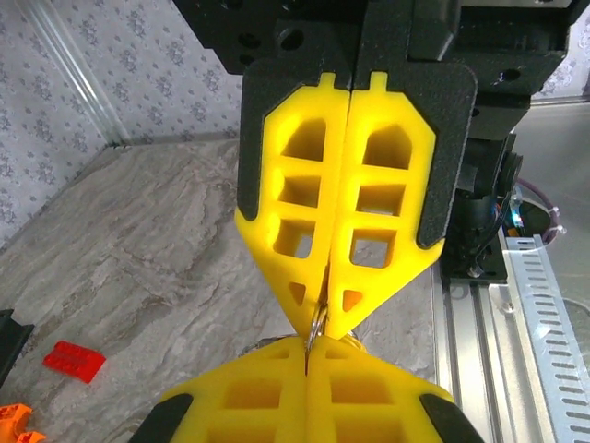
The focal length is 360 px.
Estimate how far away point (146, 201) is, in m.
0.656
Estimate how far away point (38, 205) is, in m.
0.727
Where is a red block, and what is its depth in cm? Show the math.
Position in the image: (78, 362)
Opposite edges: (52, 351), (98, 370)
Size in pixels = √((98 − 52)² + (370 − 351)²) = 50 px
Physical size ≈ 6.1 cm
Depth = focal length × physical size / size in pixels = 360 × 6.1 / 50 = 43.9 cm
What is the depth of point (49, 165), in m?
0.750
